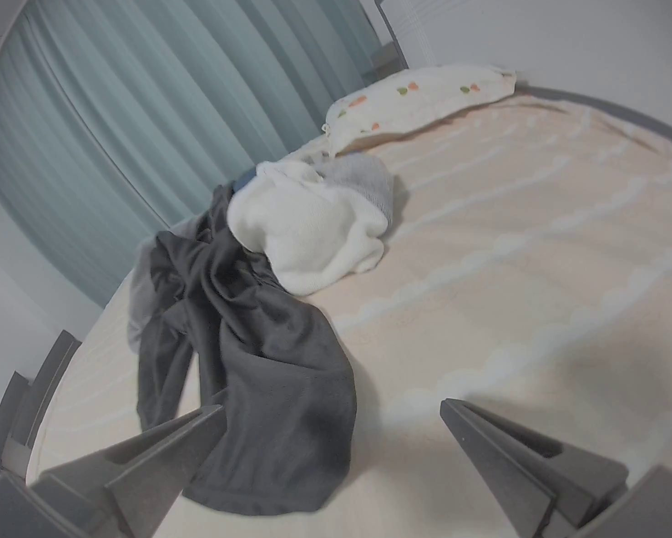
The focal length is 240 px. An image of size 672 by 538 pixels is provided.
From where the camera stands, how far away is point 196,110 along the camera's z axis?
3.456 ft

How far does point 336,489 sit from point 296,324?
117 mm

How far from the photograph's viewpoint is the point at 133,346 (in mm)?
286

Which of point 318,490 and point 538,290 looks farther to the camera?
point 538,290

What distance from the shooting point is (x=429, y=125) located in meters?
0.420

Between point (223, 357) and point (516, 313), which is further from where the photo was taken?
point (223, 357)

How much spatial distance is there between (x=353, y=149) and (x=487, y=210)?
32.0 centimetres

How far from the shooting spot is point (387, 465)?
9.5cm

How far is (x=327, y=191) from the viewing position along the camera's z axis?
221mm

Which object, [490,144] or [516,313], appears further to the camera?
[490,144]

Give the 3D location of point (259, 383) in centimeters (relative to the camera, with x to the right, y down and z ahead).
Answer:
(-5.3, 7.9, 14.7)

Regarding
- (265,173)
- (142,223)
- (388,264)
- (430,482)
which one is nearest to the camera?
(430,482)

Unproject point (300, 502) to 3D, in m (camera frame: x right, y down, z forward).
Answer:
(-0.018, 0.126, 0.091)

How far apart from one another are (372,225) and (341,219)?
1.16 inches

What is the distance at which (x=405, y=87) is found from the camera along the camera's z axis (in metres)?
0.419

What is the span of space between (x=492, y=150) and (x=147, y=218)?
6.290 ft

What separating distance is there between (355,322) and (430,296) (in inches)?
2.32

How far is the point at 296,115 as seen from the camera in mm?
1160

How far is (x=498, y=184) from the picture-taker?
0.211 m

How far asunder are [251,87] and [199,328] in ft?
4.419

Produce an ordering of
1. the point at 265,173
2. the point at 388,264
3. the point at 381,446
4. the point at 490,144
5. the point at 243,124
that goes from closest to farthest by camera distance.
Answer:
the point at 381,446, the point at 388,264, the point at 265,173, the point at 490,144, the point at 243,124

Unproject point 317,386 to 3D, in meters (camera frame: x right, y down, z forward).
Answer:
(-0.011, 0.068, 0.126)

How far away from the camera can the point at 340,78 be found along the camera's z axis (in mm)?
1120
